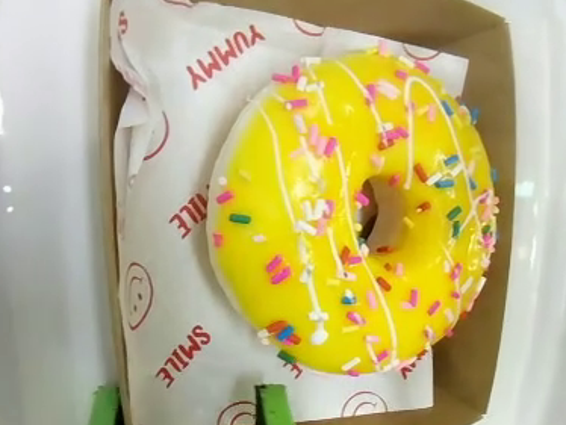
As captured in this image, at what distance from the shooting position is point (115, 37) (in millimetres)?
123

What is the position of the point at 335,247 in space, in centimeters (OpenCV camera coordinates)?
(1.3, 0.9, 13.6)

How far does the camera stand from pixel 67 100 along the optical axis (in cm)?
13.6

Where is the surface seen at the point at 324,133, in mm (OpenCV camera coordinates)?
(11, -20, 136)

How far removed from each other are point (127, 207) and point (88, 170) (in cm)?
1.5

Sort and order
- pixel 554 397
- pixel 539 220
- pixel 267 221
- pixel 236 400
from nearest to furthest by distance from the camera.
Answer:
1. pixel 267 221
2. pixel 236 400
3. pixel 539 220
4. pixel 554 397

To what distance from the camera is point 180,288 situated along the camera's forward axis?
6.09 inches

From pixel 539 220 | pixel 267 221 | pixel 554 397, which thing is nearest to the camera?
pixel 267 221

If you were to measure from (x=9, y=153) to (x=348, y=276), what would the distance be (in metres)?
0.094

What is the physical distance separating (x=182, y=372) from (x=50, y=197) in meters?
0.065

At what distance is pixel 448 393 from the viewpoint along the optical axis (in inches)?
7.50

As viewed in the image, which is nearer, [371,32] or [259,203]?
[259,203]

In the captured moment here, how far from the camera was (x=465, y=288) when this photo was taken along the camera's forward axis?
15.7cm

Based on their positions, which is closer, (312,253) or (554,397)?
(312,253)

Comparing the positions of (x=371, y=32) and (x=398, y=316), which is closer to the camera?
(x=398, y=316)

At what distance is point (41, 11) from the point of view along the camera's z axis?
129mm

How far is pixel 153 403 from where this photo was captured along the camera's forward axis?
0.152 meters

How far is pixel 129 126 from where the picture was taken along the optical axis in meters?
0.132

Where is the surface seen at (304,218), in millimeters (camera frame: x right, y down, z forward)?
(5, 1, 132)

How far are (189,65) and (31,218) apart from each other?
0.198ft

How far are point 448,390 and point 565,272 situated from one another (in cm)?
11.3

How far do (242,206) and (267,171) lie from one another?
10 mm

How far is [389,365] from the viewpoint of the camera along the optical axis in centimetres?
15.2
